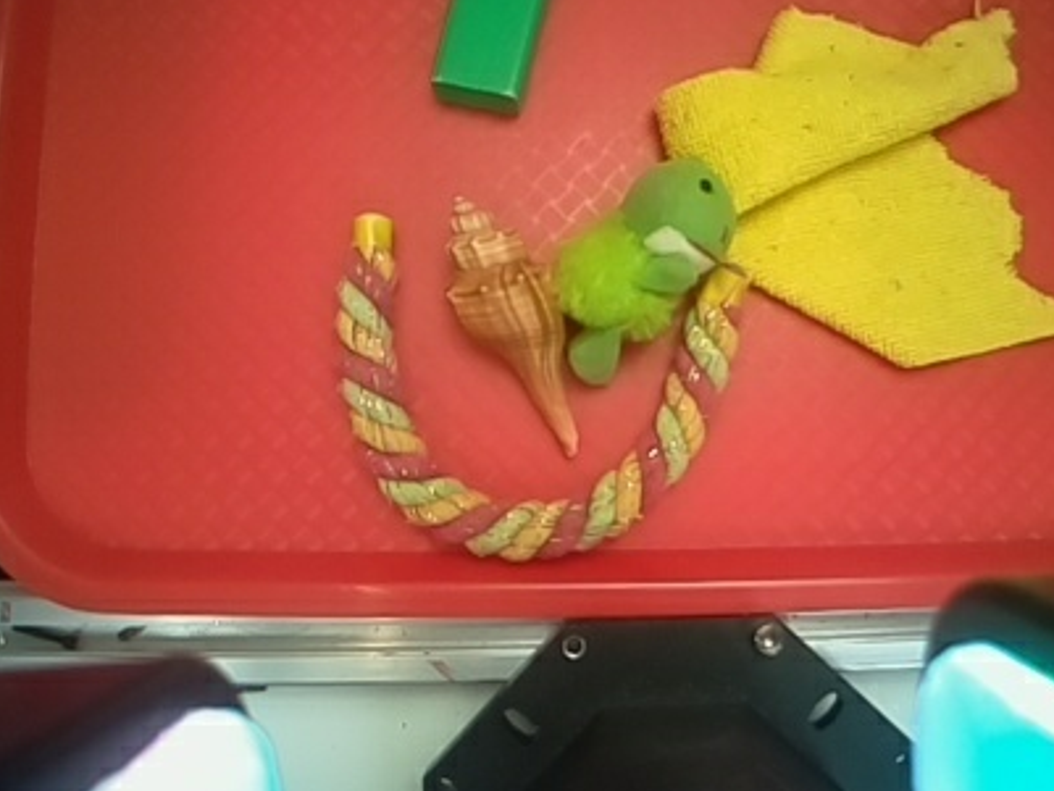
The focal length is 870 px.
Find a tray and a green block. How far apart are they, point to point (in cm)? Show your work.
Tray: at (177, 190), depth ≈ 29.3 cm
Green block: at (495, 11), depth ≈ 29.2 cm
Offset in the image plane ≈ 12.5 cm
Depth offset = 29.3 - 29.2 = 0.1 cm
Distance = √(offset in the image plane² + depth offset²) = √(12.5² + 0.1²) = 12.5 cm
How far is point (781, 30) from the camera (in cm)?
28.6
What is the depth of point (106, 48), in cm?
29.8
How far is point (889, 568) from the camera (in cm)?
27.5
